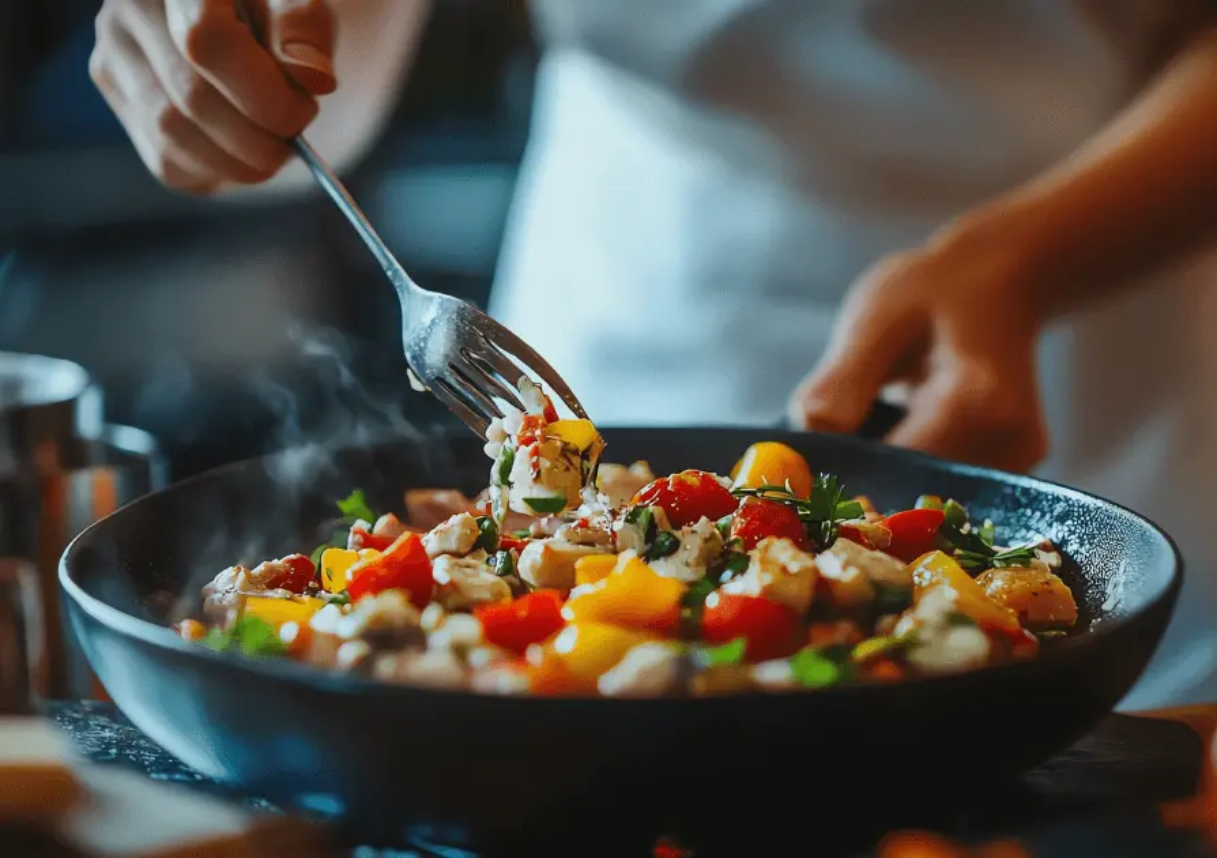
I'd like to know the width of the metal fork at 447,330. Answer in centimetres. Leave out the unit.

2.5

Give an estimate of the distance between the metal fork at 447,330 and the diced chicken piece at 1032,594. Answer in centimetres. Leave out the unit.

18.1

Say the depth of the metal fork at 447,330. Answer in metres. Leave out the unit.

0.574

